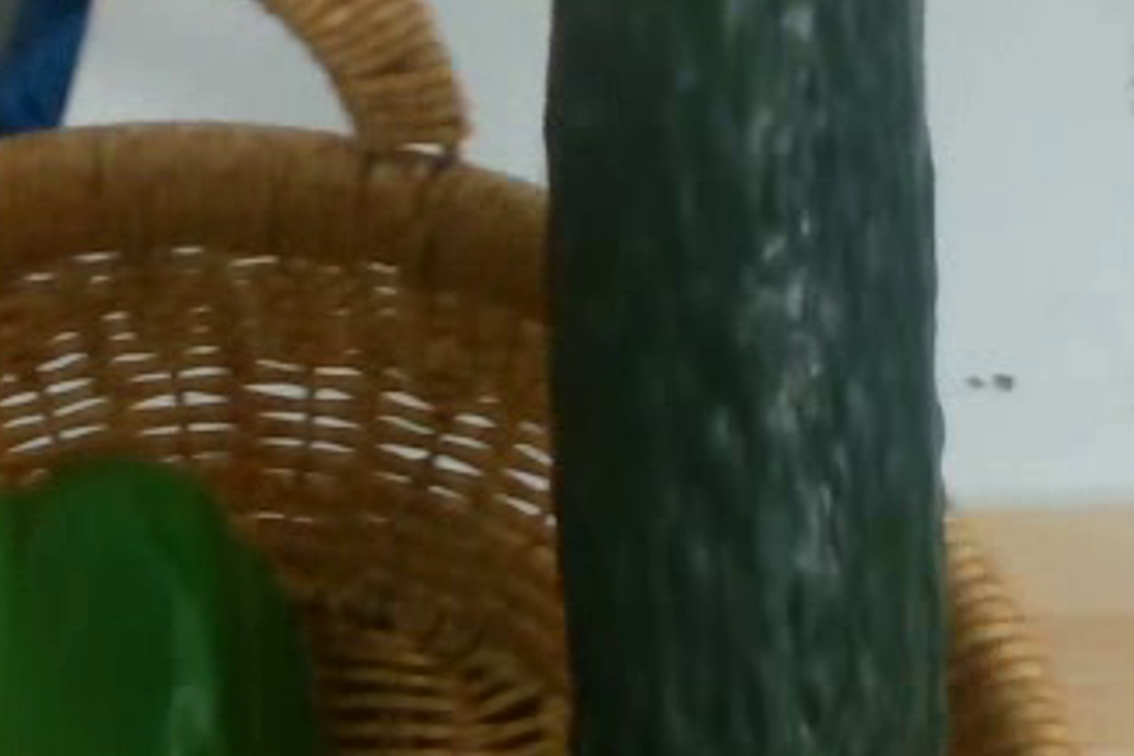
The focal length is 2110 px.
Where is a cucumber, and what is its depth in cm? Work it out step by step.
Location: (747, 565)
Edges: (560, 559), (942, 553)
Span in the image = √((942 − 560)² + (559 − 553)²) = 382 px
True span ≈ 2.7 cm
Depth = focal length × true span ÷ span in the image = 2110 × 2.7 ÷ 382 = 14.9 cm
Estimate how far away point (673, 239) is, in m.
0.145
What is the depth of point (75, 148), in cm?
31.1
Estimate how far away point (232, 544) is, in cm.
31.3
